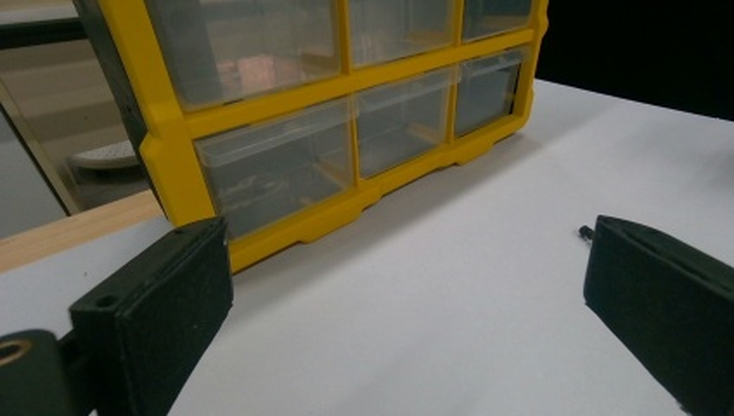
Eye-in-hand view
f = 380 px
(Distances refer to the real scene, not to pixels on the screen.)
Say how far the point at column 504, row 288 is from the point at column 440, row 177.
0.152 m

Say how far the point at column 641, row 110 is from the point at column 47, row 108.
1.439 m

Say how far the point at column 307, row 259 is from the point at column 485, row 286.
0.133 m

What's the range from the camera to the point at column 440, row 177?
0.383 m

